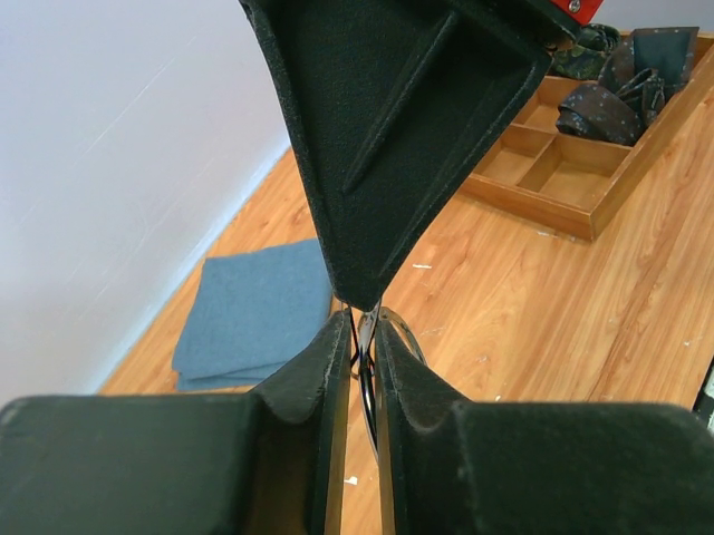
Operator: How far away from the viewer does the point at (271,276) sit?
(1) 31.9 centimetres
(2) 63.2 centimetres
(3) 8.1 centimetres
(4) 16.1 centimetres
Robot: (2) 63.2 centimetres
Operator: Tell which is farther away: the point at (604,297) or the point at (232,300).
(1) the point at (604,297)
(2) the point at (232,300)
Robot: (2) the point at (232,300)
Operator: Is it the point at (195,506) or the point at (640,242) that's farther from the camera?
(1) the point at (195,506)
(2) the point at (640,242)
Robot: (2) the point at (640,242)
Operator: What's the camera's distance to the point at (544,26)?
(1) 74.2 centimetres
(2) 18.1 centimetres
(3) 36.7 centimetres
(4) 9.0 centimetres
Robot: (4) 9.0 centimetres
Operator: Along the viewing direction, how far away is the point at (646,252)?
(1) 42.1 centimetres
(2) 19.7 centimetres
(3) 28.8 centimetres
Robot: (1) 42.1 centimetres
